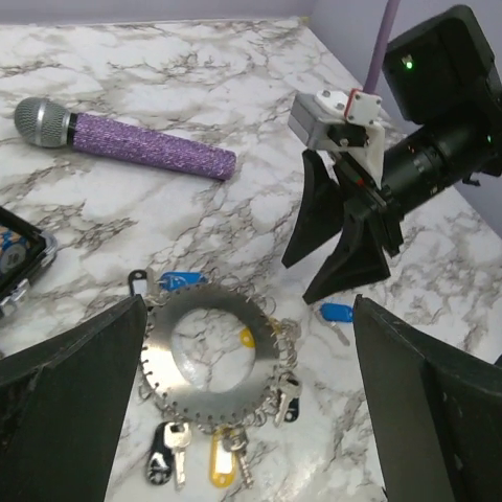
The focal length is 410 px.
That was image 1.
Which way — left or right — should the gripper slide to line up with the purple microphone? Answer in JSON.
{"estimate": "left"}
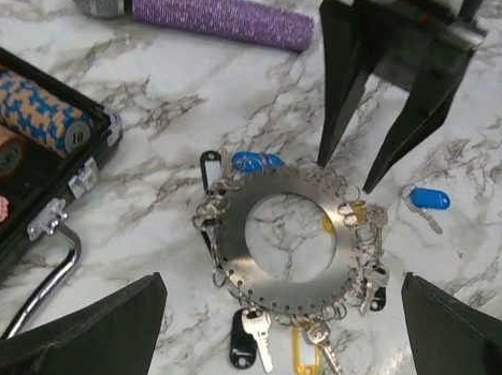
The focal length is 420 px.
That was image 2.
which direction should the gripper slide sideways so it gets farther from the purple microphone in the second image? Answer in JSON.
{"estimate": "right"}
